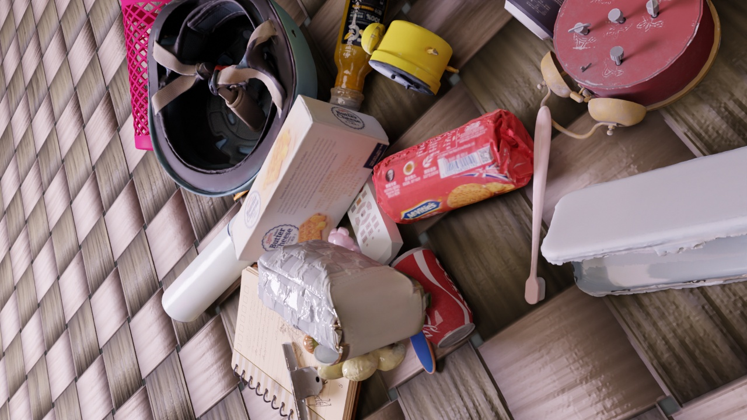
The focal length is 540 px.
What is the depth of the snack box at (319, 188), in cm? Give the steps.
Opposite edges: (336, 105), (252, 261)
Actual span parallel to the image plane ≈ 20.8 cm
Span in the image = √((336 - 252)² + (261 - 105)²) = 177 px
Depth = focal length · actual span / span in the image = 540 · 20.8 / 177 = 63.5 cm
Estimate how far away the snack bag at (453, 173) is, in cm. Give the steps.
Opposite edges: (376, 197), (532, 140)
Actual span parallel to the image plane ≈ 16.8 cm
Span in the image = √((532 - 376)² + (197 - 140)²) = 166 px
Depth = focal length · actual span / span in the image = 540 · 16.8 / 166 = 54.7 cm
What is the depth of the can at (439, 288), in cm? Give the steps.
Opposite edges: (407, 251), (459, 342)
Actual span parallel to the image plane ≈ 10.8 cm
Span in the image = √((459 - 407)² + (342 - 251)²) = 105 px
Depth = focal length · actual span / span in the image = 540 · 10.8 / 105 = 55.5 cm
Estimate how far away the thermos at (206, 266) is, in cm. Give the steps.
Opposite edges: (235, 218), (162, 297)
Actual span parallel to the image plane ≈ 15.7 cm
Span in the image = √((235 - 162)² + (297 - 218)²) = 108 px
Depth = focal length · actual span / span in the image = 540 · 15.7 / 108 = 78.5 cm
